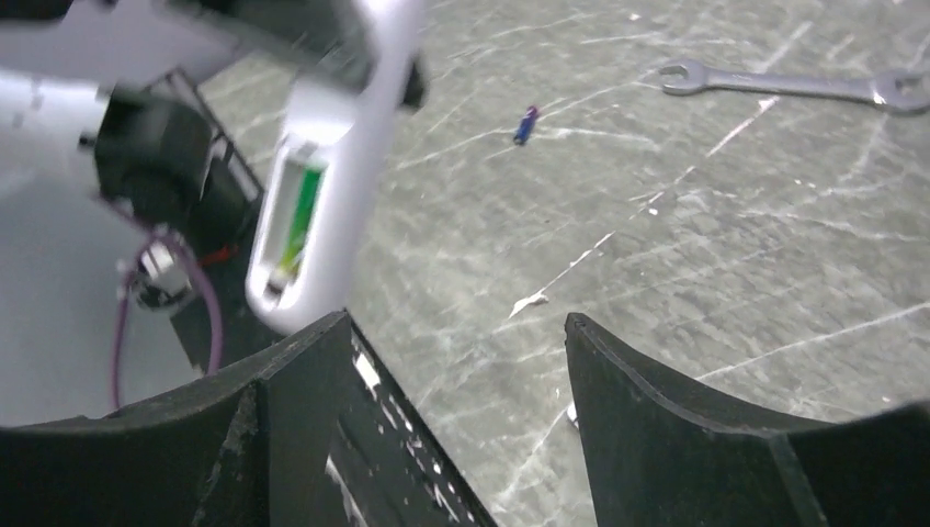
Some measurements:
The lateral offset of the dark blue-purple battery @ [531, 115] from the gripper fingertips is 0.061 meters right.
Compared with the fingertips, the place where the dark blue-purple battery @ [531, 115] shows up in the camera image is higher.
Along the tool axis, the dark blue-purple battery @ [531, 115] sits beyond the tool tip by 0.331 meters.
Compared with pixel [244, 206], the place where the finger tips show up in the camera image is lower.
